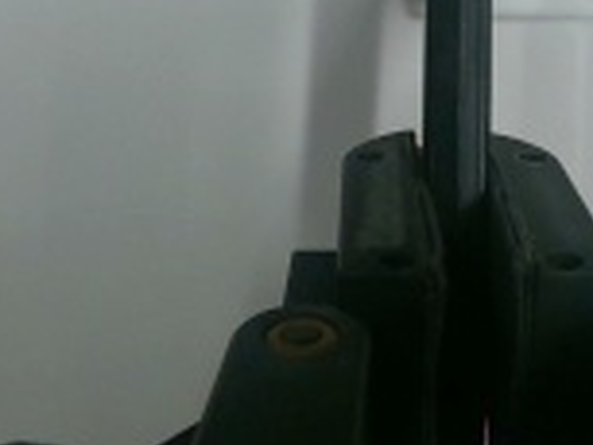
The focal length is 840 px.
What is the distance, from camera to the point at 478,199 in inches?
3.65

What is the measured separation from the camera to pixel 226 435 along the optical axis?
0.063 m

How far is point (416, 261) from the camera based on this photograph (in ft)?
0.265

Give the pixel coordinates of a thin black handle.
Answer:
(459, 5)

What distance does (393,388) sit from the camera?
0.080 m

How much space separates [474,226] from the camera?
0.303 feet

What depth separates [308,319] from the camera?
7.7 cm

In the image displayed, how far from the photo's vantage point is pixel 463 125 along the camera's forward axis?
0.092 m

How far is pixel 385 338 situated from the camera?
80 millimetres
